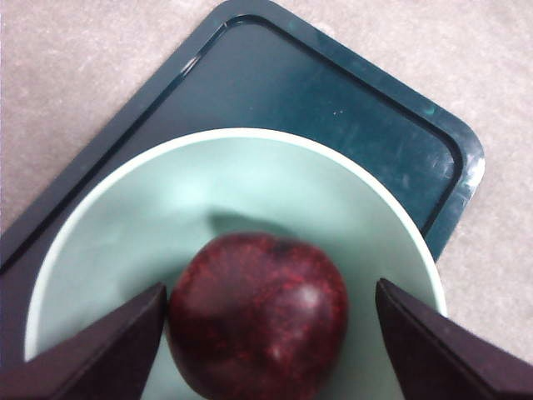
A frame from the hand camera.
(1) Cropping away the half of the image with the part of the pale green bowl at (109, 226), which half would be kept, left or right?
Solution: Right.
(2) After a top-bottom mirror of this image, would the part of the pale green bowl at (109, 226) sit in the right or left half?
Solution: Left.
